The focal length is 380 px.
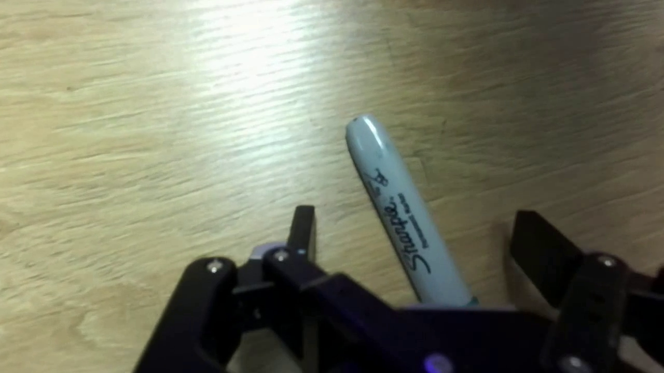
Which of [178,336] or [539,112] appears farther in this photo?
[539,112]

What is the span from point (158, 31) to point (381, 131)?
11.0 cm

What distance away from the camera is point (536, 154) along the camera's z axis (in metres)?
0.183

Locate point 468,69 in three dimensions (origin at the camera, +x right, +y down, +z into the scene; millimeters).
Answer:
(65, -57, 184)

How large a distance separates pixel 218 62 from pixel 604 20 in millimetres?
193

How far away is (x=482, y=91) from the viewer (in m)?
0.184

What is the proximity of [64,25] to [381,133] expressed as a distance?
0.148 m

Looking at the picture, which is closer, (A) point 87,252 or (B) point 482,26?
(A) point 87,252

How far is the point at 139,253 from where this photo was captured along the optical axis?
0.163m

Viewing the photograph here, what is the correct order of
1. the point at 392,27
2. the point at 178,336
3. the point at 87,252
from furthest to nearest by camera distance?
the point at 392,27 → the point at 87,252 → the point at 178,336

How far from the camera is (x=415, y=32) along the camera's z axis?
0.600ft

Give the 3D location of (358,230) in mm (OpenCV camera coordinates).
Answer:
(11, 19, 173)

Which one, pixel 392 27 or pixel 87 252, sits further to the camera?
pixel 392 27

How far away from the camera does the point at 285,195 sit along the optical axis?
17.1cm

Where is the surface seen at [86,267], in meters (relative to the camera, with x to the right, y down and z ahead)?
(-0.105, 0.034, 0.161)

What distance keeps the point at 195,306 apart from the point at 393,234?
0.093m

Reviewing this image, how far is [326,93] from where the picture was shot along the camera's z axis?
177 millimetres

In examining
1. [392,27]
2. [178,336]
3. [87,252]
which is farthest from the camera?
[392,27]

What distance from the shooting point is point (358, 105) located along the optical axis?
178 millimetres

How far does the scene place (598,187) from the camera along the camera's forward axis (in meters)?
0.185

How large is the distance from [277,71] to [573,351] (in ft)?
0.497

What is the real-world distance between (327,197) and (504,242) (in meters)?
0.085

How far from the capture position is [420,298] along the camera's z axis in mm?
171
